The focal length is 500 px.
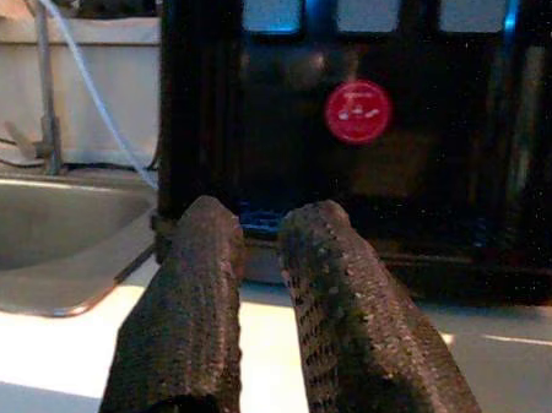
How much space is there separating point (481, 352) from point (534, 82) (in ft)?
0.641

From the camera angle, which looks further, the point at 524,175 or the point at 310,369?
the point at 524,175

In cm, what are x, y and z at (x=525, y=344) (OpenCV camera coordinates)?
(15.0, 8.3, 31.4)

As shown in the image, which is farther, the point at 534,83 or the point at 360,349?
the point at 534,83

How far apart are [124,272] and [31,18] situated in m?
0.563

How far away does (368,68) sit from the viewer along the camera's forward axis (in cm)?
38.4

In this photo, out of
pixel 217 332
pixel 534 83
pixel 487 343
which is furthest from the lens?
pixel 534 83

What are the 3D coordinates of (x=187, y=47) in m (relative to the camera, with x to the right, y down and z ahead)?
(-0.070, -0.125, 0.374)

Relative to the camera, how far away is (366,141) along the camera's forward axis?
0.402m

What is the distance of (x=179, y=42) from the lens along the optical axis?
14.48 inches

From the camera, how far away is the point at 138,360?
0.204ft

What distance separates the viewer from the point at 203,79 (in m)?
0.388

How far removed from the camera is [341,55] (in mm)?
383

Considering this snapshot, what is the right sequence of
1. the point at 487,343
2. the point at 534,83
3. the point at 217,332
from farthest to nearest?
the point at 534,83 → the point at 487,343 → the point at 217,332

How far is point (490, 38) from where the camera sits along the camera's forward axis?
36.8 centimetres

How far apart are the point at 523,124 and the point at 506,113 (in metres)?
0.015

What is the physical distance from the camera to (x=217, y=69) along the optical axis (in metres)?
0.389

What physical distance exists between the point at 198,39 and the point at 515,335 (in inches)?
11.94

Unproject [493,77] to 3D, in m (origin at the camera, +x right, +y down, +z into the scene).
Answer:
(0.161, -0.096, 0.376)

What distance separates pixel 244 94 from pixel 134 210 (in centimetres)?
29.4

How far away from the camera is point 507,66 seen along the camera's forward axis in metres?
0.371

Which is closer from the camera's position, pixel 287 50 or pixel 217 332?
pixel 217 332

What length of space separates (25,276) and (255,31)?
0.259 metres
